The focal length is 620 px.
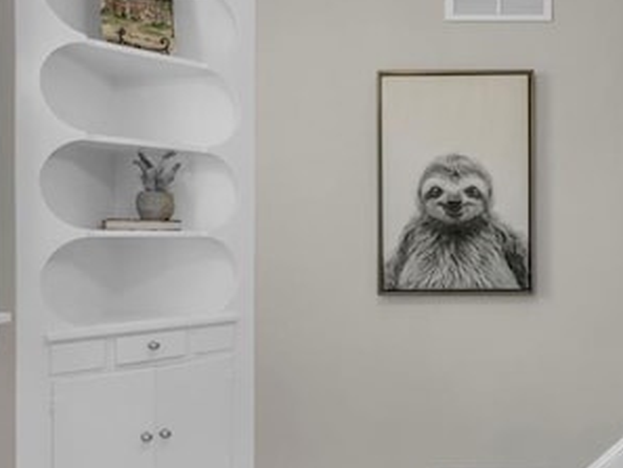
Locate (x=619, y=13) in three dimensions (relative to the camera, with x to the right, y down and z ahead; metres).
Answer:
(1.26, -0.90, 2.37)

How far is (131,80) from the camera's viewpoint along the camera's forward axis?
2.73m

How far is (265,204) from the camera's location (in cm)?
264

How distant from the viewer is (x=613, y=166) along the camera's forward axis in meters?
2.38

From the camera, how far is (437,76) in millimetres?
2474

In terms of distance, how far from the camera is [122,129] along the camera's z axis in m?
2.71

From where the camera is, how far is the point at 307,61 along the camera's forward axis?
260cm

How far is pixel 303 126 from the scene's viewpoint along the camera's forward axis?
2.61 meters

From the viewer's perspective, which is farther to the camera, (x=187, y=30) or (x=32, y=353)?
(x=187, y=30)

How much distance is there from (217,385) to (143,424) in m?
0.30

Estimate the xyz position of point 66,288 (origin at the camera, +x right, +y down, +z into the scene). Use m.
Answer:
(-0.88, 0.20, 2.47)

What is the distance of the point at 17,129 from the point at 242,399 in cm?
129

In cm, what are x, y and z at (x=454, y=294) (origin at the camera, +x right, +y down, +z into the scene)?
(60, 25, 250)

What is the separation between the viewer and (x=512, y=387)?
2.47 metres

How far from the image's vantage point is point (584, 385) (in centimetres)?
242

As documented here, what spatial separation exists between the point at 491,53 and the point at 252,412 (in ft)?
5.85

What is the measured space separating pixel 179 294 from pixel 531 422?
5.10ft

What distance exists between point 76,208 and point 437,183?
54.8 inches

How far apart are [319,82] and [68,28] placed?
0.92 m
